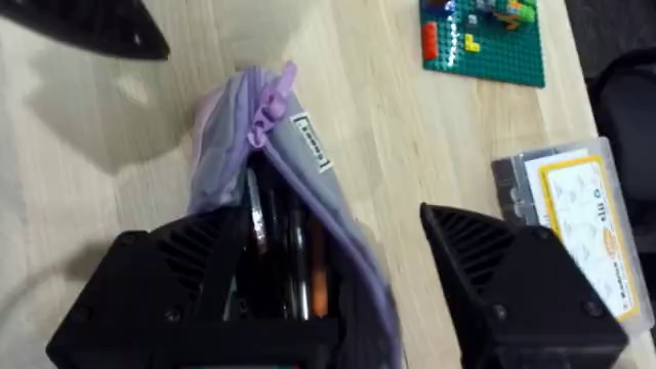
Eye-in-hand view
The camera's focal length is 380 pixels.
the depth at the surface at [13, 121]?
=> 8.8 in
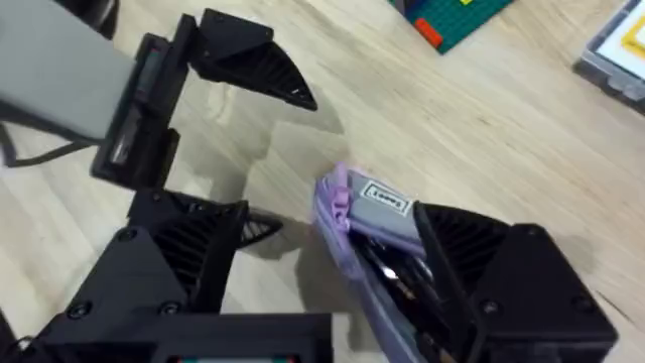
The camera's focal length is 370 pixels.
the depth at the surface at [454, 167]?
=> 13.3 in
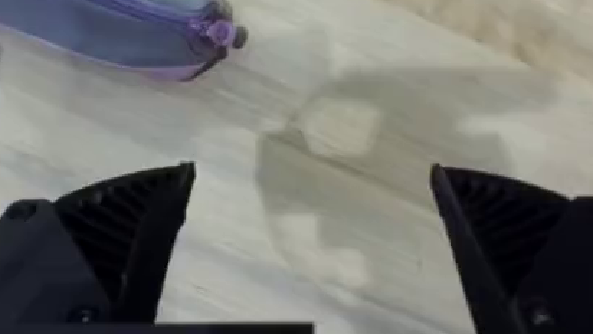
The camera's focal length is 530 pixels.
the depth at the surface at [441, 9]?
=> 15.9 in
